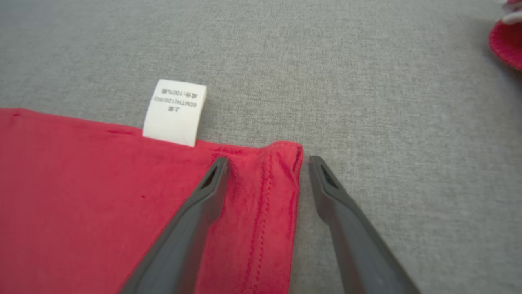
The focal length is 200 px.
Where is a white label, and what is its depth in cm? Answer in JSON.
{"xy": [173, 115], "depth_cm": 10.2}
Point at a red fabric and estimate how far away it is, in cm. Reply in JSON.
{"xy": [98, 183], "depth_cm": 10.0}
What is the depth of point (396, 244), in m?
0.08
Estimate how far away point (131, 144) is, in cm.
10.8
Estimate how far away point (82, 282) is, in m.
0.08
